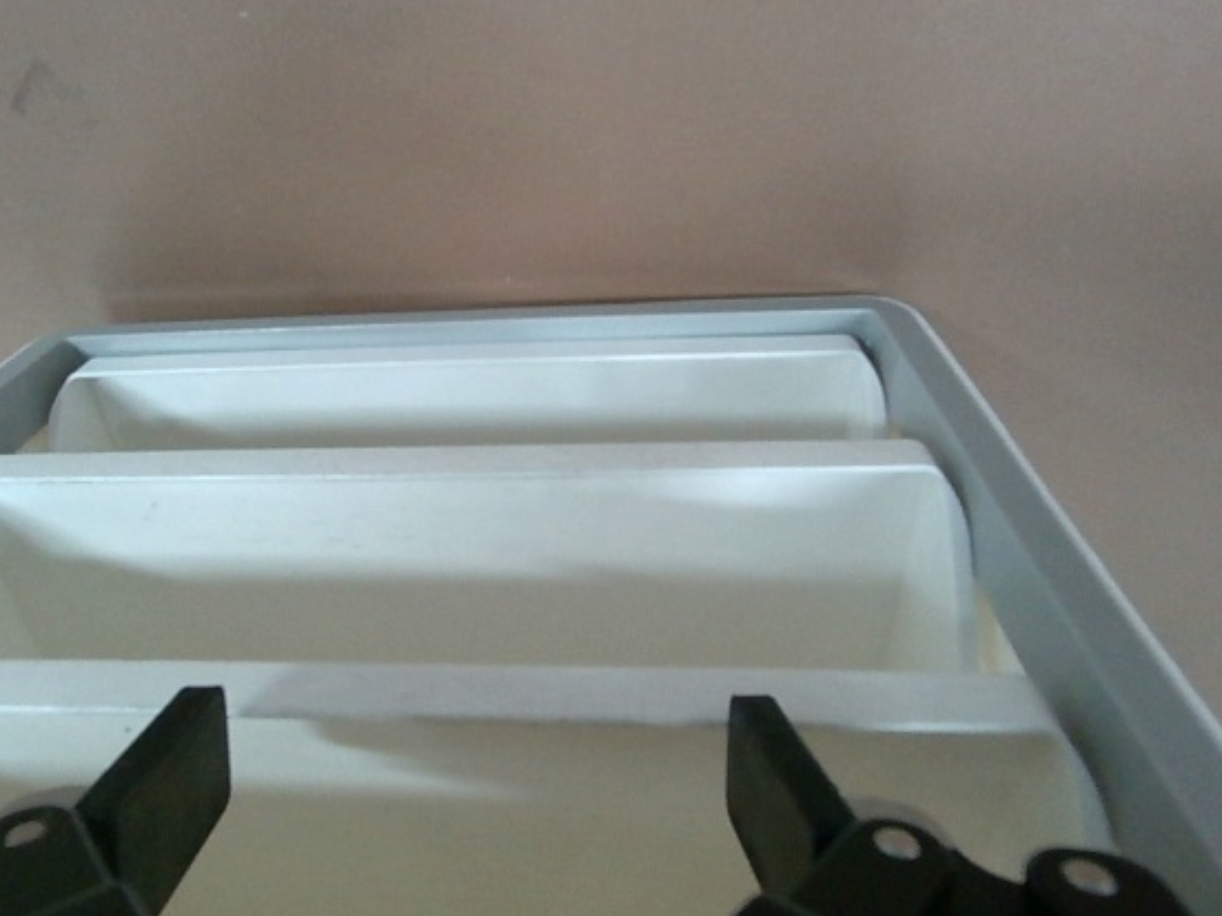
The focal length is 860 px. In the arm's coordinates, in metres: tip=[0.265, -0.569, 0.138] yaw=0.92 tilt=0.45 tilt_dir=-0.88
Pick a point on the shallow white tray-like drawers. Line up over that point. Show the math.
Shallow white tray-like drawers: at (462, 537)
Where the gripper would land: (481, 738)
Error right in the image ≈ -0.014 m
Error up in the image ≈ 0.000 m
Image right, in the arm's axes = (cos(yaw), sin(yaw)) = (cos(0.92), sin(0.92)) = (0.606, 0.796)
Image up, in the arm's axes = (-sin(yaw), cos(yaw)) = (-0.796, 0.606)
Move = error right · image right + error up · image up = -0.014 · (0.606, 0.796) + 0.000 · (-0.796, 0.606) = (-0.008, -0.011) m
New position = tip + move = (0.265, -0.569) + (-0.008, -0.011) = (0.257, -0.580) m
Length of the move = √((-0.008)² + (-0.011)²) = 0.014 m
Lined up to begin with (within 0.02 m)? 0.014 < 0.02, so yes
